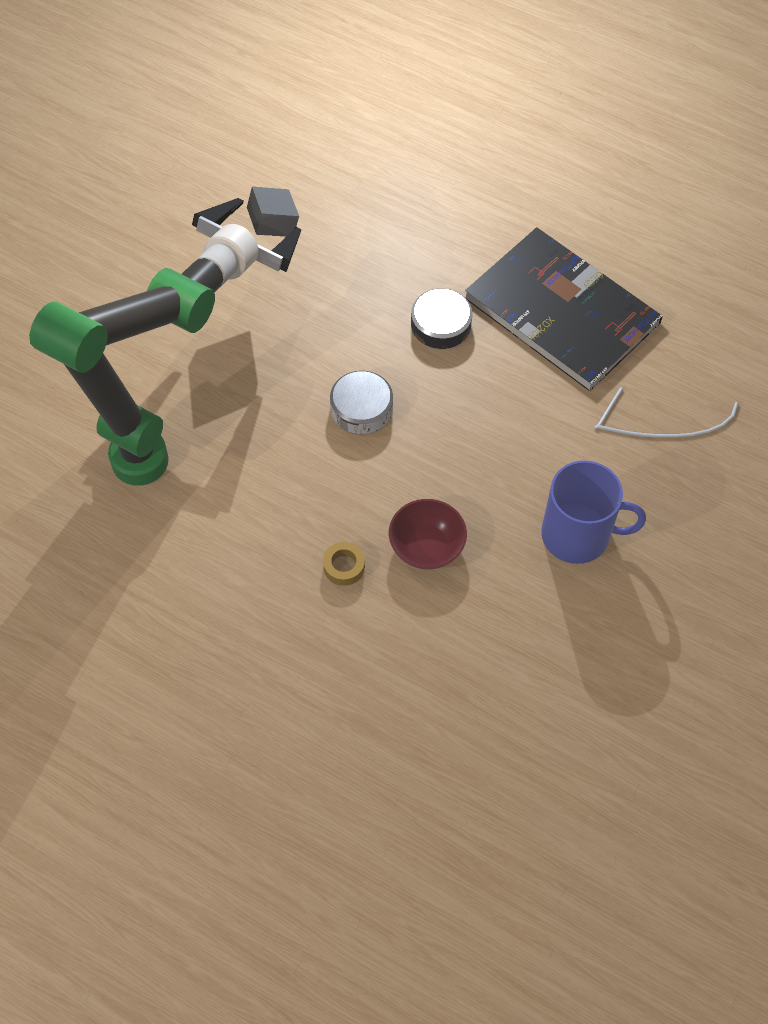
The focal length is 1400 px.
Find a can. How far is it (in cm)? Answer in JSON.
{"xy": [361, 402], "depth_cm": 186.9}
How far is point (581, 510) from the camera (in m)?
1.83
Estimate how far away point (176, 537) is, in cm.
181.1
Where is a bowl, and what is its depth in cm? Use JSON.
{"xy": [427, 533], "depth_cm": 181.1}
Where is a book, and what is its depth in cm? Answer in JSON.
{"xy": [563, 308], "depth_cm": 196.4}
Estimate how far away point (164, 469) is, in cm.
184.9
